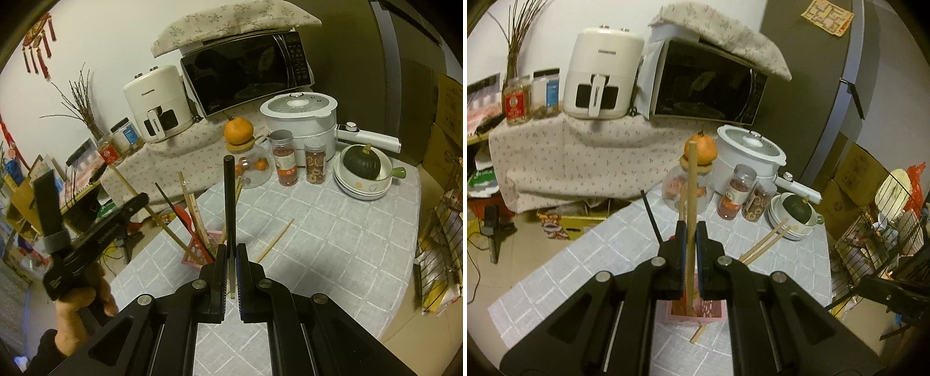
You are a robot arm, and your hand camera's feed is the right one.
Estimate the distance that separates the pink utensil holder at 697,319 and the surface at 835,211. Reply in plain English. 1185 mm
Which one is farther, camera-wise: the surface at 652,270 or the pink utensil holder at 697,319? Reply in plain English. Farther: the pink utensil holder at 697,319
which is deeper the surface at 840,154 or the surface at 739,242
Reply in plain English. The more distant is the surface at 840,154.
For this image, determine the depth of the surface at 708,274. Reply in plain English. 73 mm.
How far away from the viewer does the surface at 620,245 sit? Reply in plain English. 326 mm or so.
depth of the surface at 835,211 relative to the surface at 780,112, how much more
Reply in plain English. The surface at 835,211 is farther by 137 mm.
